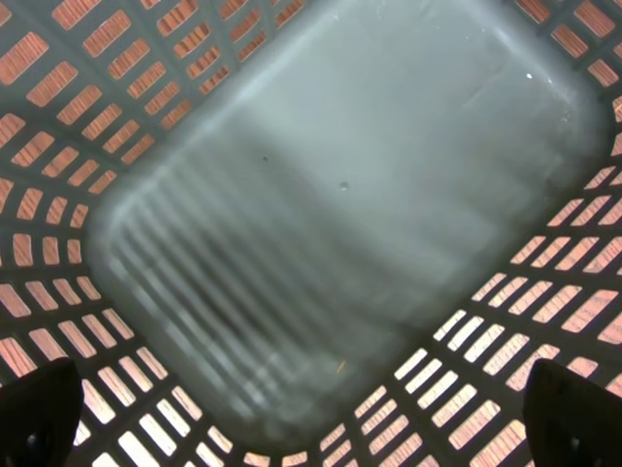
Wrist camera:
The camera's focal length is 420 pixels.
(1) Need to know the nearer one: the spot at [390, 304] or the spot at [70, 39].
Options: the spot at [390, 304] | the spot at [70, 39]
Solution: the spot at [70, 39]
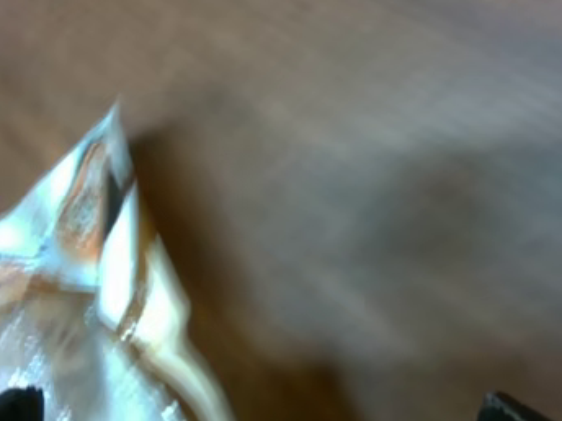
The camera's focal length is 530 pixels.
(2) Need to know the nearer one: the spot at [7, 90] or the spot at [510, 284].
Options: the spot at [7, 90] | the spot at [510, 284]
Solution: the spot at [510, 284]
